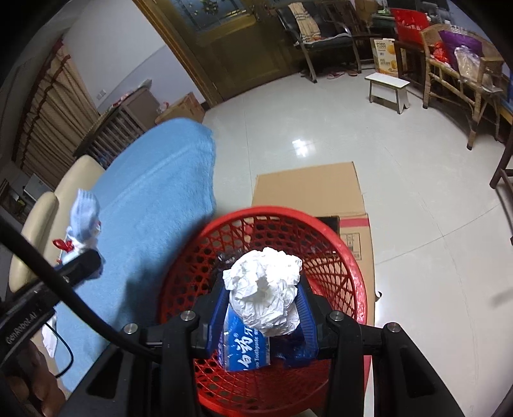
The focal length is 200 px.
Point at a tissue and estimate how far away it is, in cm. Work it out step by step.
Location: (260, 283)
Opposite edges: (229, 290), (296, 293)
Size in the image = √((296 - 229)² + (293 - 290)²) = 67 px
Physical size ≈ 3.8 cm
Depth = focal length × physical size / size in the image = 200 × 3.8 / 67 = 11.3 cm
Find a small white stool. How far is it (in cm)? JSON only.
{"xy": [389, 87], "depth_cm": 85.8}
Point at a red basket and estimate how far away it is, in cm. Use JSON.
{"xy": [273, 390], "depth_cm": 16.5}
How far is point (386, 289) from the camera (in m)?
0.584
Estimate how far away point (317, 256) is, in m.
0.229
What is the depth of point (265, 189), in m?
0.420
